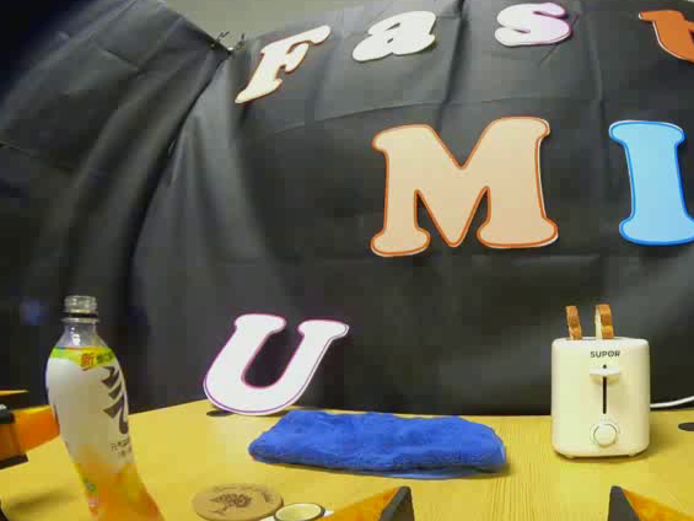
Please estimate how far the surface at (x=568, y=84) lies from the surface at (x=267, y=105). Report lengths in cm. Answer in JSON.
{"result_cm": 86.4}
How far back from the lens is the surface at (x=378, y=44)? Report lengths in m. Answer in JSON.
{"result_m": 1.040}
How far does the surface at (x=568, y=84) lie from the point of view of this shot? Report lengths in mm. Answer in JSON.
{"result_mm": 756}
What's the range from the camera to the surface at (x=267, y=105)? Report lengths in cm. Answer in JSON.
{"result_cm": 116.8}
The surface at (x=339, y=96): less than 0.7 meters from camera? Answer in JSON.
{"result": false}
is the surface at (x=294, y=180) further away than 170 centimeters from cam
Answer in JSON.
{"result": false}
